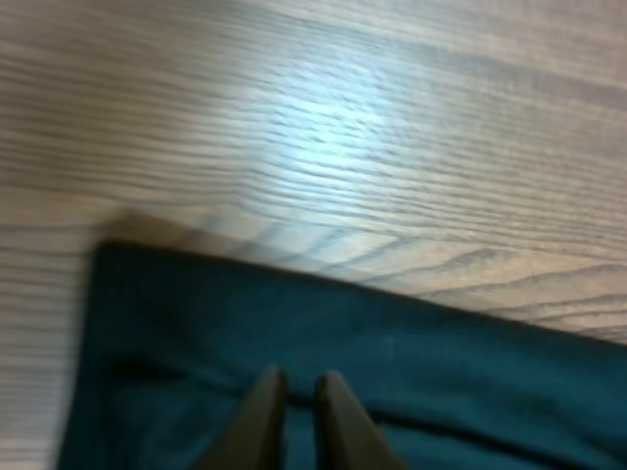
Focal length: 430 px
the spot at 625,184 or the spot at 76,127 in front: spot at 76,127
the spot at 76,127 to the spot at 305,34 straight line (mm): 102
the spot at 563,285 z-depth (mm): 243
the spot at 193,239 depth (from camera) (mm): 193
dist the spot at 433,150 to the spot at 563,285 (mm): 116
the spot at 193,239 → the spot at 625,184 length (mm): 231
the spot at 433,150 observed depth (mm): 205
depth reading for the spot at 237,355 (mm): 207
